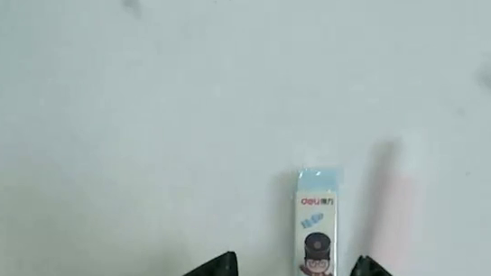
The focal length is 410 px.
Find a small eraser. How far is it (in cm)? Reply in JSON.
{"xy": [316, 195], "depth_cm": 15.9}
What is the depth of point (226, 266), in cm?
12.9
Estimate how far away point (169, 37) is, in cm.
17.9
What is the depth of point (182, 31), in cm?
17.9
